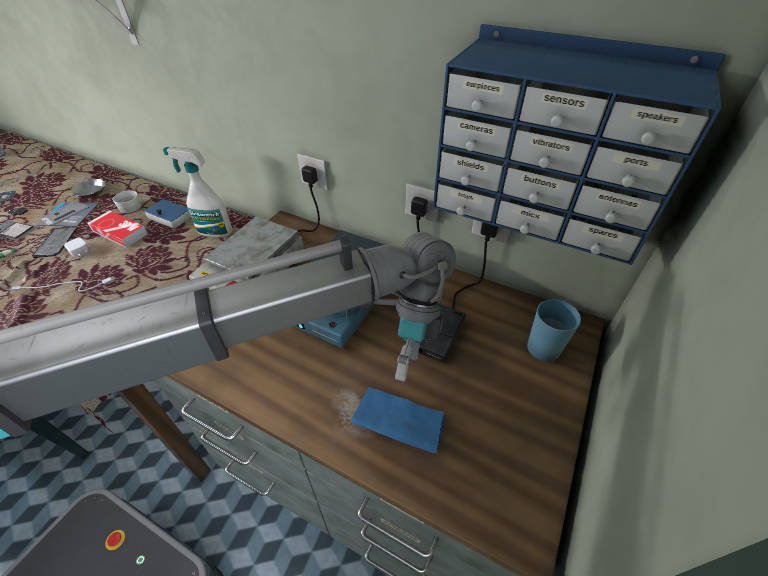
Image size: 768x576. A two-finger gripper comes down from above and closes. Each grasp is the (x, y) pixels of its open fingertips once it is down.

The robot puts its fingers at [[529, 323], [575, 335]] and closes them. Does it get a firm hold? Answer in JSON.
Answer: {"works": true}

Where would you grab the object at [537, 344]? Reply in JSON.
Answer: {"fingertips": [[529, 328], [574, 340]]}

